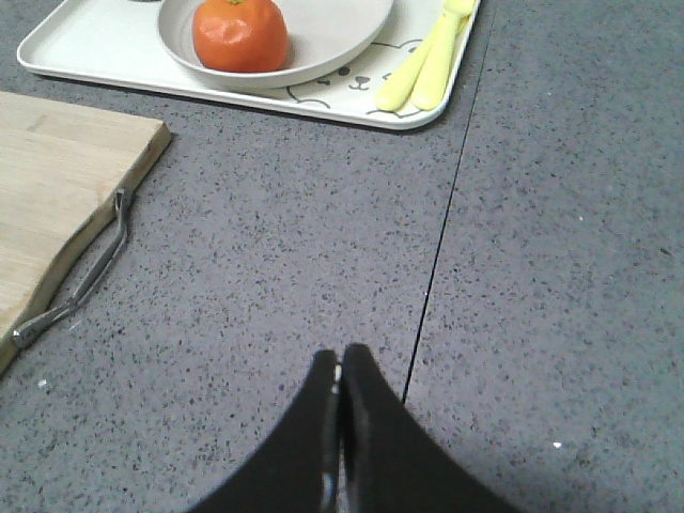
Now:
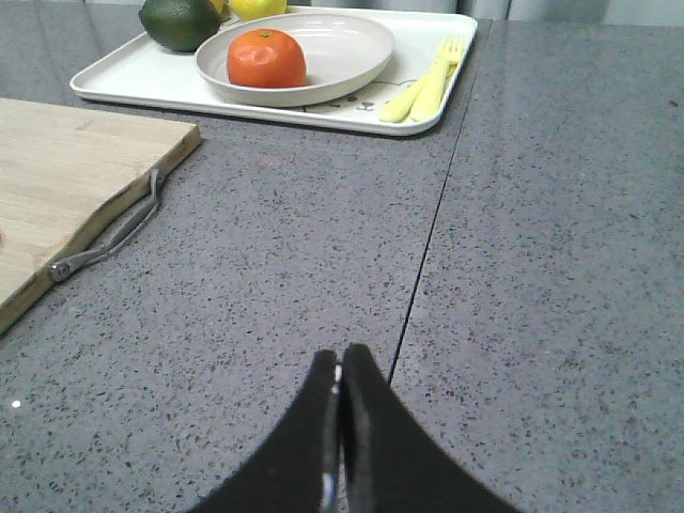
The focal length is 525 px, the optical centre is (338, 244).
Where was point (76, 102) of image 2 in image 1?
[26, 78]
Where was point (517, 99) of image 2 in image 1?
[539, 69]
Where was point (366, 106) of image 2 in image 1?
[359, 83]
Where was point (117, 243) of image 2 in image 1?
[84, 292]
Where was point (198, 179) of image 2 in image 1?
[170, 194]
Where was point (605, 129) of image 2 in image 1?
[640, 117]
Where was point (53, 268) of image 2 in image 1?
[16, 335]
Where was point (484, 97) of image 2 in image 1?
[500, 66]
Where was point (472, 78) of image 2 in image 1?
[487, 34]
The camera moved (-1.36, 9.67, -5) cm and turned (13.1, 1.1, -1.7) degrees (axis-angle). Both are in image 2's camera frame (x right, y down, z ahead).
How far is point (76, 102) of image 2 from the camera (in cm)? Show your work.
Same point in image 1: (26, 78)
Lens distortion: small
Without the rotation = (26, 78) rotated by (-13.1, -1.1, 1.7) degrees = (30, 193)
Parallax in y = 193 − 102 = 91 px
Pixels from centre = 193 − 244 = -51 px
Depth = (focal length × move down − pixels from centre × move ahead) ÷ parallax = (525 × 9.67 − (-51) × (-5)) ÷ 91 = (5076.75 − 255) ÷ 91 = 4821.75 ÷ 91 = 53.0 cm
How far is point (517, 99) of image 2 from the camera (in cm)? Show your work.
Same point in image 1: (539, 69)
Lens distortion: small
Without the rotation = (539, 69) rotated by (-13.1, -1.1, 1.7) degrees = (522, 201)
Parallax in y = 201 − 99 = 102 px
Pixels from centre = 201 − 244 = -43 px
Depth = (focal length × move down − pixels from centre × move ahead) ÷ parallax = (525 × 9.67 − (-43) × (-5)) ÷ 102 = (5076.75 − 215) ÷ 102 = 4861.75 ÷ 102 = 47.7 cm
